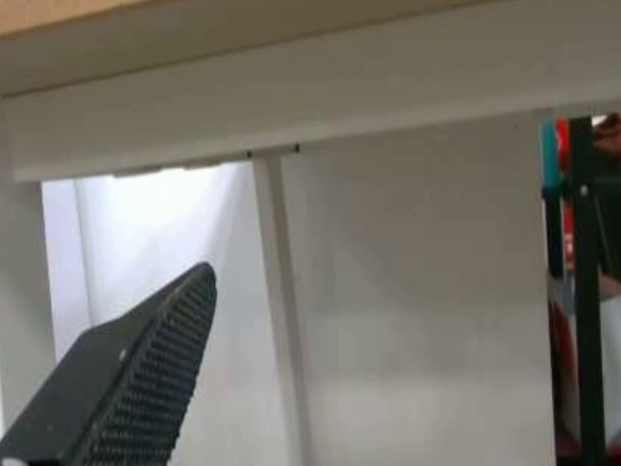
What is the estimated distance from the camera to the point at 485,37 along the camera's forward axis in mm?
249

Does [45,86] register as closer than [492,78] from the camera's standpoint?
No

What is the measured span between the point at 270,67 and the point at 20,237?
0.713 ft

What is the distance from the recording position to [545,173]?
0.944 metres

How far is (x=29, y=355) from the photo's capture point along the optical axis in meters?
0.386

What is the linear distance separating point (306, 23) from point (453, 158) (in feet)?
1.948

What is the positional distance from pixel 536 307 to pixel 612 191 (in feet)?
0.785

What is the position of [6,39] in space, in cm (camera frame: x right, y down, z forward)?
(-14.6, -7.1, 25.7)

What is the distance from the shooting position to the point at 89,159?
35.4 cm

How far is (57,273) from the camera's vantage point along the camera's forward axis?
0.963 m

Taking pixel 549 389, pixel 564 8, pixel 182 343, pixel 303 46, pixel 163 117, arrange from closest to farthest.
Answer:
pixel 182 343
pixel 564 8
pixel 303 46
pixel 163 117
pixel 549 389

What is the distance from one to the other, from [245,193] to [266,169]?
16.4 centimetres

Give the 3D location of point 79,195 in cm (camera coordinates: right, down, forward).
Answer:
(-44.3, -5.5, 102.0)

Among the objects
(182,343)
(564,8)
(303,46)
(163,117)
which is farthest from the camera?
(163,117)

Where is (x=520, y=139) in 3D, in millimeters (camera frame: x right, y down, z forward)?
(339, -113, 763)

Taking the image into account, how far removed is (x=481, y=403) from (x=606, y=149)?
423 mm

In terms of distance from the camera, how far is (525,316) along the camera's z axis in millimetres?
796

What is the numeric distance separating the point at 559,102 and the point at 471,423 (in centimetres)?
69.4

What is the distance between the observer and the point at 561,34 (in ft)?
0.773

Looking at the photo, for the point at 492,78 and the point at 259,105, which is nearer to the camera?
the point at 492,78

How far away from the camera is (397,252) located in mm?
856

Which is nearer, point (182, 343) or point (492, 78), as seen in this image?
point (182, 343)

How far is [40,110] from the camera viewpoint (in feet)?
1.188
